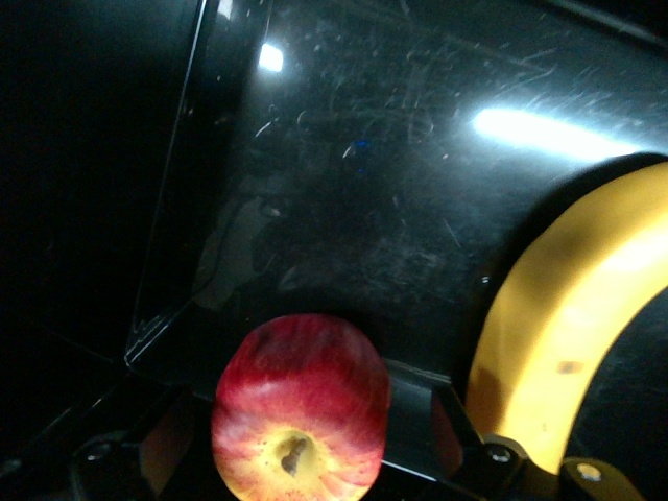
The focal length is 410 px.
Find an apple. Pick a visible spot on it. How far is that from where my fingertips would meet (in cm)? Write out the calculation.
Where the fingertips would meet: at (311, 407), depth ≈ 16.4 cm
Apple: at (303, 404), depth ≈ 13.1 cm
Ahead = object depth - fingertip depth = 13.1 - 16.4 = -3.3 cm
Right of the fingertips ≈ -0.1 cm
Down from the fingertips ≈ -1.4 cm
Distance = sqrt(ahead^2 + right^2 + down^2) = sqrt((-3.3)^2 + (-0.1)^2 + (-1.4)^2) = 3.6 cm
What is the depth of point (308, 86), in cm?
16.1
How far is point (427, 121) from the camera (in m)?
0.16
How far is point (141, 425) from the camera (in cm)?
11.9
